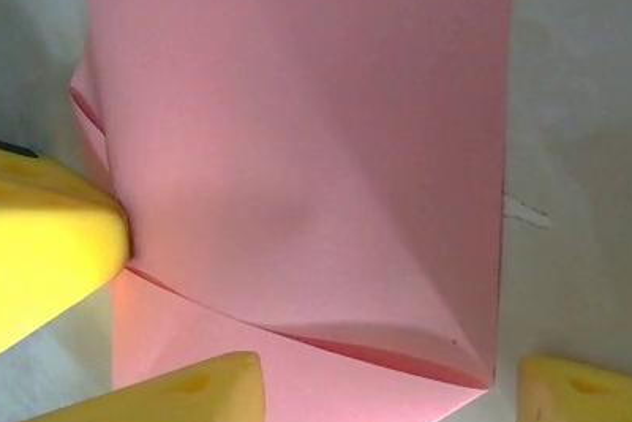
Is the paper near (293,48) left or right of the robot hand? left
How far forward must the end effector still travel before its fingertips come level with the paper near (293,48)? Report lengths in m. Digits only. 0.035
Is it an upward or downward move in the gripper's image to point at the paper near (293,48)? up
